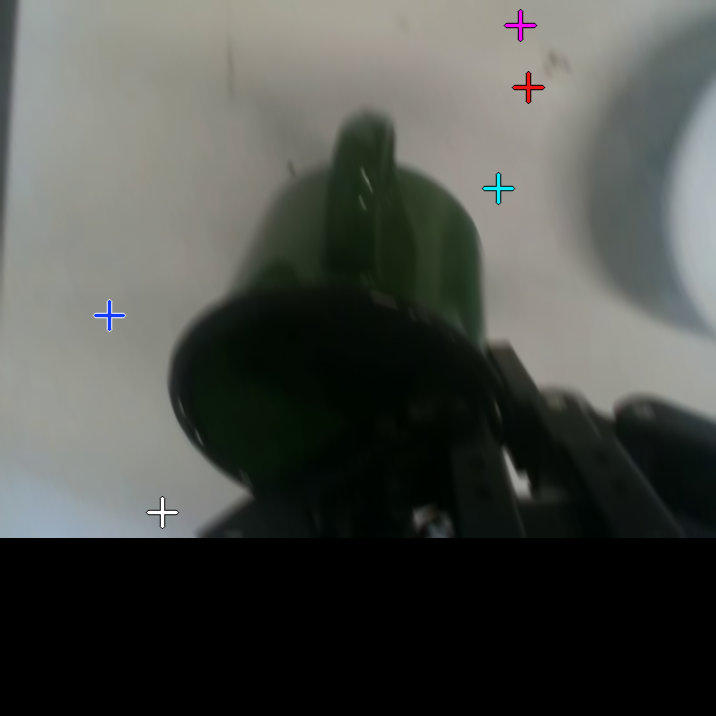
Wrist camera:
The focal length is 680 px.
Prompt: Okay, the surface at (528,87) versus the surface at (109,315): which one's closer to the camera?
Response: The surface at (528,87).

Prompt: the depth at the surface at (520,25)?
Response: Approximately 288 millimetres.

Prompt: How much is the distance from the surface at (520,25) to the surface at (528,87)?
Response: Approximately 26 millimetres.

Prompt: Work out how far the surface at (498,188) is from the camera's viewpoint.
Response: Approximately 312 millimetres.

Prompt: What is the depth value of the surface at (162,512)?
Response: Approximately 436 millimetres.

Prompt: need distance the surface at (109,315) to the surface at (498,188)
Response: Approximately 231 millimetres.

